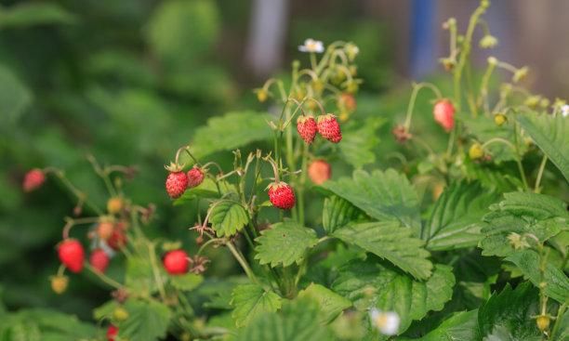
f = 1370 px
In the real world, how long is the green leaf located at (x=394, y=289)?
Answer:
4.5 cm.
distance from camera to the green leaf located at (x=394, y=289)?
Answer:
52.6 cm.
The red strawberry fruit located at (x=72, y=255) — how wide is it in reality?
Answer:
1.2 cm.
What's the z-distance of the green stem located at (x=540, y=173) from the camera?
Answer:
54.6 cm.
Camera distance of the red strawberry fruit located at (x=72, y=255)?
Answer:
65.7 cm.
